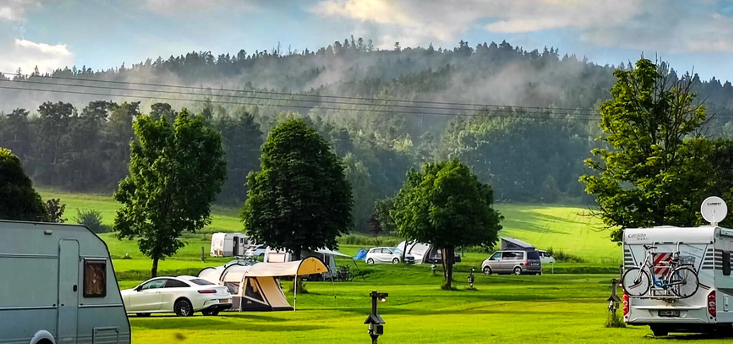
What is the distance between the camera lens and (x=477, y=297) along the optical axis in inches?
2086

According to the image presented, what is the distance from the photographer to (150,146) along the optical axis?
164 ft

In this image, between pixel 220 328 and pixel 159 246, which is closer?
pixel 220 328

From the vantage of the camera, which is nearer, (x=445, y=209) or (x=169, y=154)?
(x=169, y=154)

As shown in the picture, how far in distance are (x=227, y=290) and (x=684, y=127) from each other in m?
17.8

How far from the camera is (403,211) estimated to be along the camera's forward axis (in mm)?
69419

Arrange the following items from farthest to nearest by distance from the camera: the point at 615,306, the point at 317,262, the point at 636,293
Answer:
the point at 317,262 → the point at 615,306 → the point at 636,293

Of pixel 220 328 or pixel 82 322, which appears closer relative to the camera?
pixel 82 322

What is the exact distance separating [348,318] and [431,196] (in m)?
26.3

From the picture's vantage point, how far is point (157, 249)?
4937 cm

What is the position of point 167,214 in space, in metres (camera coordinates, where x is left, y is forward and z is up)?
(9.04, 49.58, -1.93)

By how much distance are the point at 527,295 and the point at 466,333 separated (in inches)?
1061

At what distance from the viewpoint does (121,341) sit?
768 inches

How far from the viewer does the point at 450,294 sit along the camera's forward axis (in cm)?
5581

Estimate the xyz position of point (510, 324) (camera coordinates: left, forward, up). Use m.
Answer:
(-4.49, 33.93, -4.76)

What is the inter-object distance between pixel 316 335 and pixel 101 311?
11.4 meters

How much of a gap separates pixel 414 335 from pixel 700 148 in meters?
12.5

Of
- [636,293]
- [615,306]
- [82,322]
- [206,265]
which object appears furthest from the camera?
[206,265]

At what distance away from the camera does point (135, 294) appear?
3964 cm

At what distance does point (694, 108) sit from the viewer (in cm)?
3683

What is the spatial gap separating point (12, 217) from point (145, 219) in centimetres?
892

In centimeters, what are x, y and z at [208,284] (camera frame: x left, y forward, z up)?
(579, 4008, -412)

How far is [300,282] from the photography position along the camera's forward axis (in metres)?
58.7
